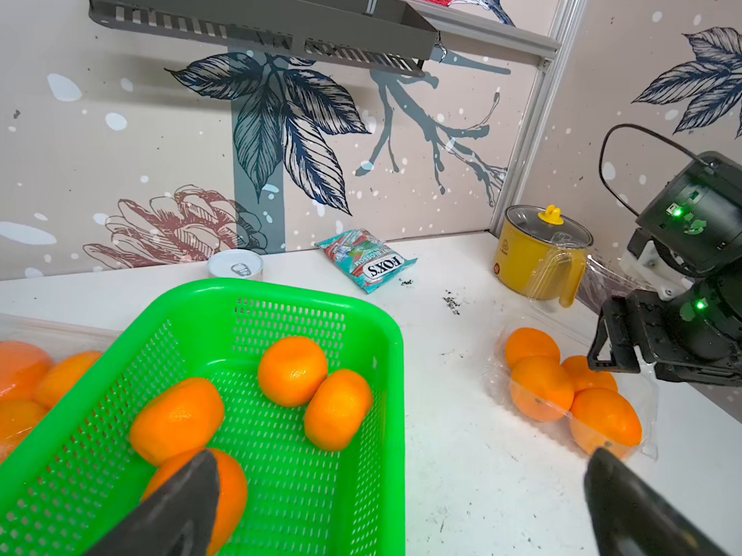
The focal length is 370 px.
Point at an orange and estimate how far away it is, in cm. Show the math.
Pixel: (338, 409)
Edge pixels: (313, 396), (361, 424)
Apparent span = sqrt((361 - 313)^2 + (424 - 396)^2) = 56 px
Real span: about 5.3 cm
Depth = focal length * real span / apparent span = 370 * 5.3 / 56 = 35.0 cm
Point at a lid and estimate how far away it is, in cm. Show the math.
Pixel: (564, 233)
Edge pixels: (512, 206), (590, 245)
Apparent span = sqrt((590 - 512)^2 + (245 - 206)^2) = 87 px
Real span: about 16.6 cm
Depth = focal length * real span / apparent span = 370 * 16.6 / 87 = 70.6 cm
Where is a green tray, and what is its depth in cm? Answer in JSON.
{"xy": [320, 536], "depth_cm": 32.3}
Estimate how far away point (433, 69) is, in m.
0.728
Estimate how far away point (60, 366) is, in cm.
33.9
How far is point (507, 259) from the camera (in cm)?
72.8
